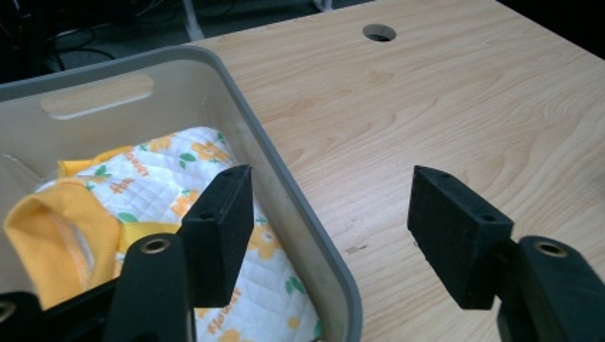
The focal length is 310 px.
To fit around the slot handle near (96, 96), the fingers should spread 2.4 centimetres.
The distance from the camera to the slot handle near (96, 96) is 25.3 centimetres.
